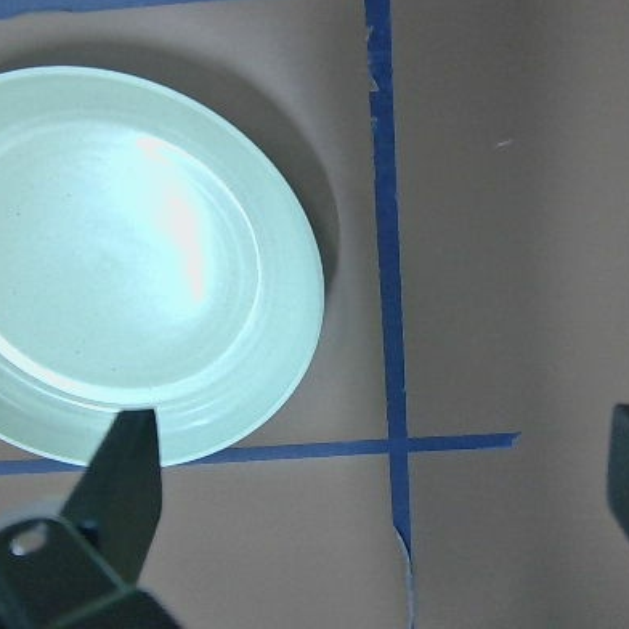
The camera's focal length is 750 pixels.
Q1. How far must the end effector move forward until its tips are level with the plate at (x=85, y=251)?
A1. Along the gripper's pointing direction, the plate at (x=85, y=251) lies ahead of the fingertips by 17.7 cm.

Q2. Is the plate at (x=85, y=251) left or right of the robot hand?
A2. Compared with the jaws, the plate at (x=85, y=251) is off to the left.

